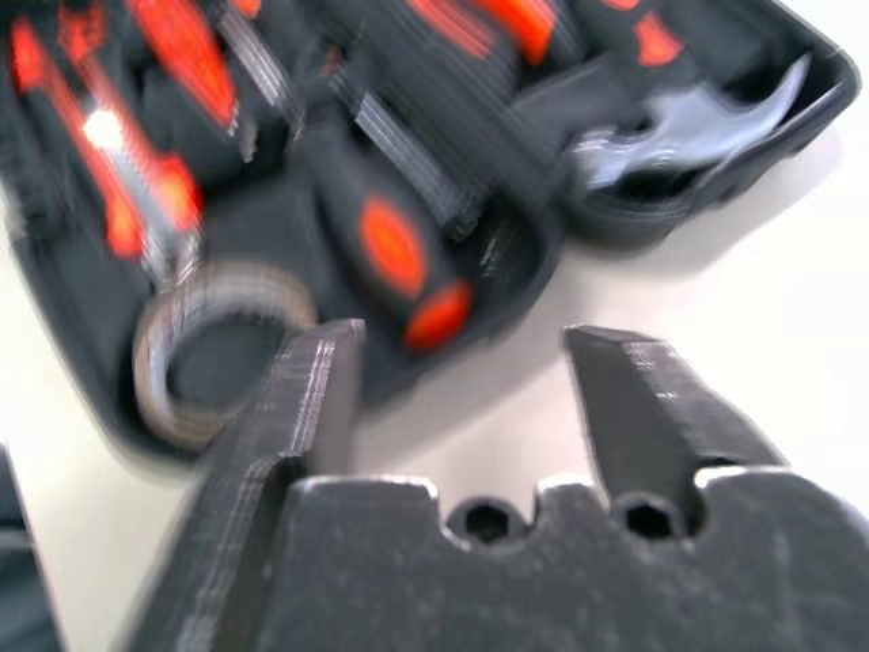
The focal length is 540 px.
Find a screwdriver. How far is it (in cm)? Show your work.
Pixel: (387, 241)
Edge pixels: (344, 257), (419, 208)
Size in pixels = sqrt((419 - 344)**2 + (257 - 208)**2) = 90 px
Physical size ~ 3.1 cm
Depth = focal length * physical size / size in pixels = 540 * 3.1 / 90 = 18.6 cm
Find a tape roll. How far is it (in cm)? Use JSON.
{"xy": [224, 291], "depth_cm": 17.2}
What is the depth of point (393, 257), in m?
0.173
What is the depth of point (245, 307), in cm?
17.2
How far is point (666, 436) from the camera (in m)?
0.067
